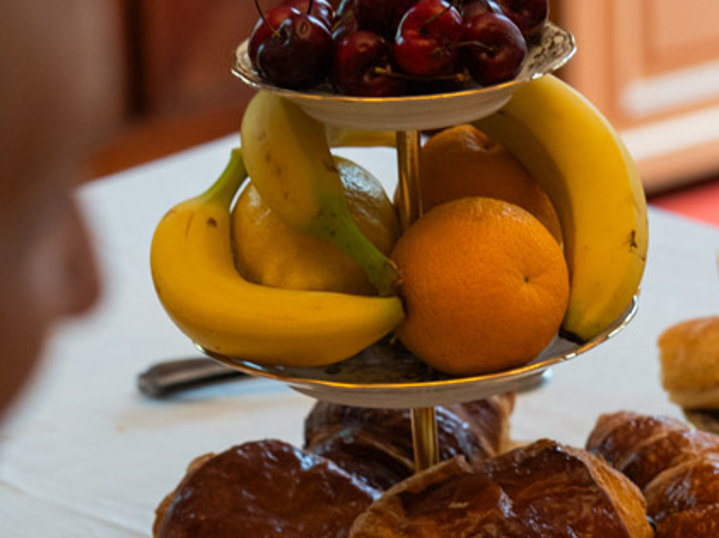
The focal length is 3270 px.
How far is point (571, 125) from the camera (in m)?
1.457
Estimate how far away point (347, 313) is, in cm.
140.3
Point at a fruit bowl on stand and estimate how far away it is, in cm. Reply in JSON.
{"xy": [405, 374], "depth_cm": 142.2}
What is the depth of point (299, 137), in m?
1.409
